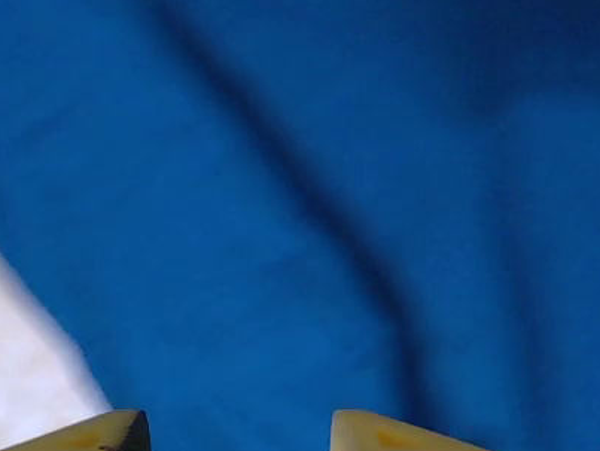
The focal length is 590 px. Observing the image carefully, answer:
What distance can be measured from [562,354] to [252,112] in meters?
0.105

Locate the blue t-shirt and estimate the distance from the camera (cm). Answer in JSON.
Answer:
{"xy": [280, 152], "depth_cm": 16.3}

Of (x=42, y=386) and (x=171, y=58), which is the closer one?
(x=171, y=58)

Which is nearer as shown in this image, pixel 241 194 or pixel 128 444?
pixel 128 444

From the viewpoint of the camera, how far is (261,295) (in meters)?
0.183

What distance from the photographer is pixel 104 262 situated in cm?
19.5

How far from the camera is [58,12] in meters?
0.165

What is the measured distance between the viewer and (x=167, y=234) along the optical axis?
18.4 cm

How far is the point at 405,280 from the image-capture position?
0.168 metres

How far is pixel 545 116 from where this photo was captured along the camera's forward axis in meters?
0.143

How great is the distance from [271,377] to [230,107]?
0.089 meters

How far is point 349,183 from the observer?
0.162 m

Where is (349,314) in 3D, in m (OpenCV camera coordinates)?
(0.014, 0.026, 0.177)

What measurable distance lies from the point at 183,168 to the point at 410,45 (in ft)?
0.239

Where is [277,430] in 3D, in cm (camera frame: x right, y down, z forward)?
(-0.8, 7.0, 20.1)

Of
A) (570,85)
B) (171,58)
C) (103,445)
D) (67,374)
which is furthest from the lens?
(67,374)

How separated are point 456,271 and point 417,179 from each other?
0.091 ft

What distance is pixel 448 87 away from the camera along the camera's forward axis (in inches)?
5.75
